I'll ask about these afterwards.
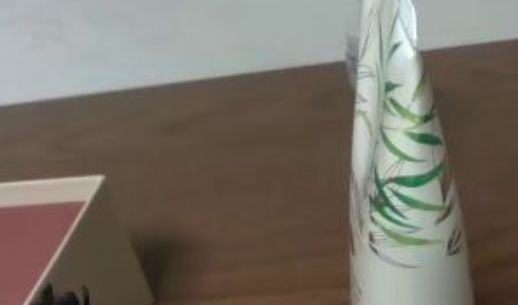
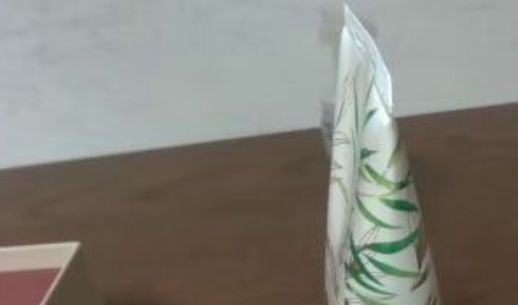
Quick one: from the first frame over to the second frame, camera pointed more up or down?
up

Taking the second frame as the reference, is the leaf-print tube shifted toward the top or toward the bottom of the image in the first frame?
toward the top

